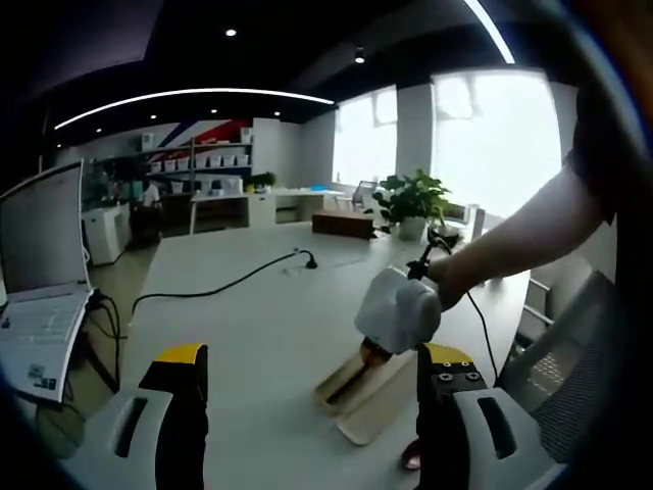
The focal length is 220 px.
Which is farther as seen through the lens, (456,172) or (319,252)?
(456,172)

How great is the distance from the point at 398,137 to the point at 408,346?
3314 mm

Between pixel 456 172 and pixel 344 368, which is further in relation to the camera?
pixel 456 172

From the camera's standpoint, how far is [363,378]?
29.2 centimetres

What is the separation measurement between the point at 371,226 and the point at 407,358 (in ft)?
2.462

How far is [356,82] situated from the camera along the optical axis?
3.234m

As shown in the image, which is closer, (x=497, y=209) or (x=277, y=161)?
(x=497, y=209)

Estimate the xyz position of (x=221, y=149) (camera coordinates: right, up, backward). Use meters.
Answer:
(-2.468, 2.483, -4.640)

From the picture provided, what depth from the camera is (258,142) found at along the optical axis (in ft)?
16.505

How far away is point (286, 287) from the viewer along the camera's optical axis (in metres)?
0.559

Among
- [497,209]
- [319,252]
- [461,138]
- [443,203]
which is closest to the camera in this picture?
[319,252]

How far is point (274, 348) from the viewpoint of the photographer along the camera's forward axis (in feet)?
1.146

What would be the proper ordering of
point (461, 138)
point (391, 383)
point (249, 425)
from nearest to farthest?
point (249, 425) → point (391, 383) → point (461, 138)

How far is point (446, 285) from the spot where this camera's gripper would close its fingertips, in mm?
176

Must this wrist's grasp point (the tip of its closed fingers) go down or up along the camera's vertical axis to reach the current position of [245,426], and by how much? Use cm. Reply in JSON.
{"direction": "down", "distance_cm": 18.2}

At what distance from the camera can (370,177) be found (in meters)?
3.547

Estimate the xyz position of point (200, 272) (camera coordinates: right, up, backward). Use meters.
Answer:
(-0.374, -0.074, -0.602)

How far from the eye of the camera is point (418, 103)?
2.329 meters

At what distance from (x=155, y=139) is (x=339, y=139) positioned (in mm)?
4758

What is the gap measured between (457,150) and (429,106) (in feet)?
2.548

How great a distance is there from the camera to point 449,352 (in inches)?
3.30

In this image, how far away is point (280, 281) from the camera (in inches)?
23.24

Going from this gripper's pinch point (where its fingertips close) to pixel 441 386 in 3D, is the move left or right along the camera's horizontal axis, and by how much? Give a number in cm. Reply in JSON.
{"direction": "right", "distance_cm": 4.9}

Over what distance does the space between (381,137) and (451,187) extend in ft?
5.200

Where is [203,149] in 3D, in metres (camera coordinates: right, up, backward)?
(-2.918, 2.473, -4.446)

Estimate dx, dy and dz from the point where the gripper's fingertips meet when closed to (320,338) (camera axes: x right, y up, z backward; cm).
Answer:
(0.4, -11.9, -25.8)

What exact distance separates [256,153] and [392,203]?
5019mm
